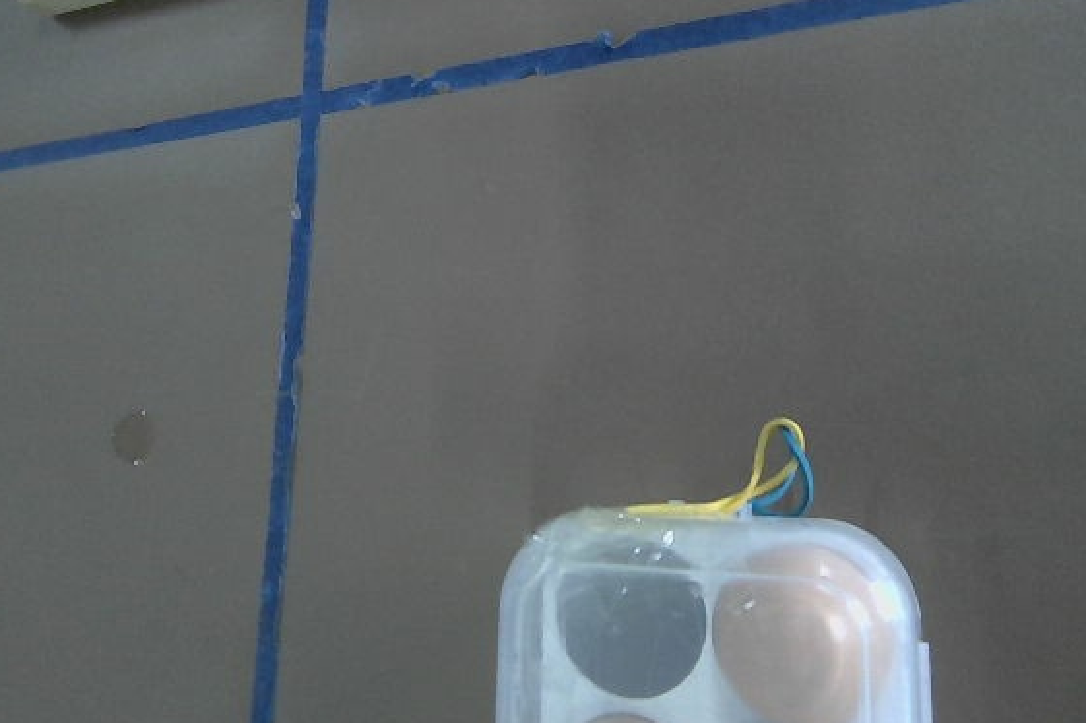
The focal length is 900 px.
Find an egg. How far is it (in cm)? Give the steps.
Location: (801, 627)
Opposite edges: (743, 697), (863, 576)
Apparent size = √((863 − 743)² + (697 − 576)²) = 170 px
Real size ≈ 4.1 cm
Distance from the camera = focal length × real size / apparent size = 900 × 4.1 / 170 = 21.7 cm
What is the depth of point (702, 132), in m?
0.299
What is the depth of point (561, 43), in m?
0.325
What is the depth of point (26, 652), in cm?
36.7
